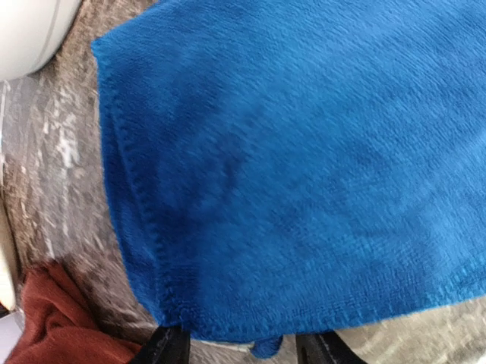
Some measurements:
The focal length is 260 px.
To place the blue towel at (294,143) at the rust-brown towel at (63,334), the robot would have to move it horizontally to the left in the image.
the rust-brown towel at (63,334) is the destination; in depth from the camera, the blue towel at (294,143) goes farther
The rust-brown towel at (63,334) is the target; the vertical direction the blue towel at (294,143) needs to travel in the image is down.
